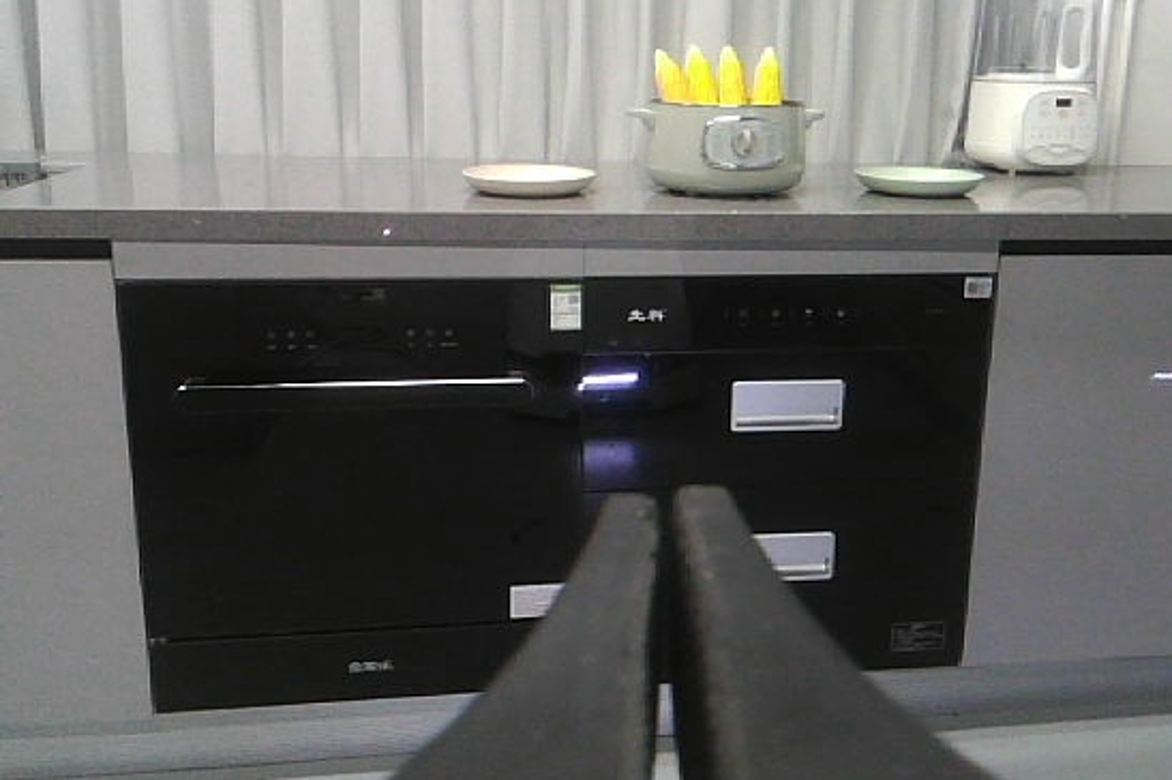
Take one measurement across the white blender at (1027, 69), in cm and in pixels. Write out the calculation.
Real size ≈ 21.2 cm
Opposite edges: (976, 67), (1096, 72)
Size in pixels = √((1096 − 976)² + (72 − 67)²) = 120 px
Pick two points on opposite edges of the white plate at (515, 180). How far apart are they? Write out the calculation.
Real size ≈ 17.7 cm
Opposite edges: (468, 180), (592, 180)
Size in pixels = 592 − 468 = 124 px
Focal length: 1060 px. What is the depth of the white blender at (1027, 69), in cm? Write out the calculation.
Depth = focal length × real size ÷ size in pixels = 1060 × 21.2 ÷ 120 = 187.3 cm
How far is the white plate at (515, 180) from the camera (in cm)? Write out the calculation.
Depth = focal length × real size ÷ size in pixels = 1060 × 17.7 ÷ 124 = 151.3 cm
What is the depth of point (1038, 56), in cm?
196.2
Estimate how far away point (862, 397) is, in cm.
153.0
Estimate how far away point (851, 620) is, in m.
1.617
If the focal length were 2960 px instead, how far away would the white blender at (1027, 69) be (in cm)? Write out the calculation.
Depth = focal length × real size ÷ size in pixels = 2960 × 21.2 ÷ 120 = 522.9 cm
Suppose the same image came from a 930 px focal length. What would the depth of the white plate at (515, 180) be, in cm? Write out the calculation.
Depth = focal length × real size ÷ size in pixels = 930 × 17.7 ÷ 124 = 132.8 cm
